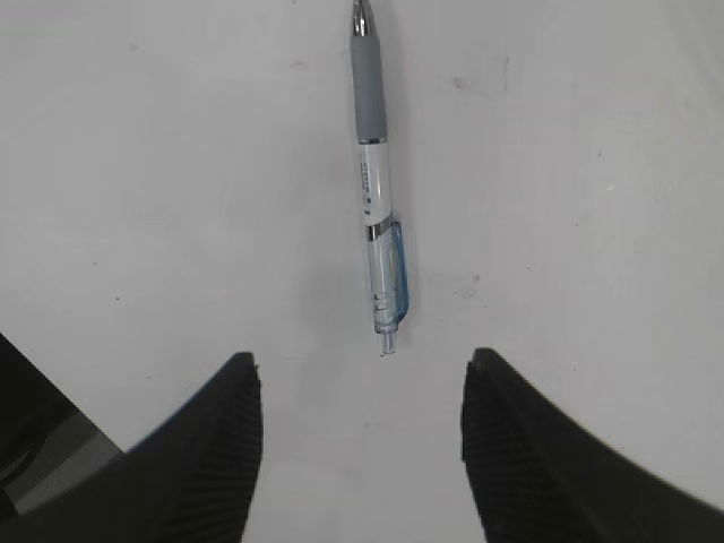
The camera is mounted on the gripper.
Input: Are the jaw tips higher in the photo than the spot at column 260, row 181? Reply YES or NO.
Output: NO
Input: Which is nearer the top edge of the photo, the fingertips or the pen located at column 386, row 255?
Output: the pen located at column 386, row 255
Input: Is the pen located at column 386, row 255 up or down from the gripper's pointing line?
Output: down
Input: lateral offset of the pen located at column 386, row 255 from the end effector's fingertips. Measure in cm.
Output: 1.3 to the right
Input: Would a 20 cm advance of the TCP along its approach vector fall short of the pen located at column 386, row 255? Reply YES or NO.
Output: NO
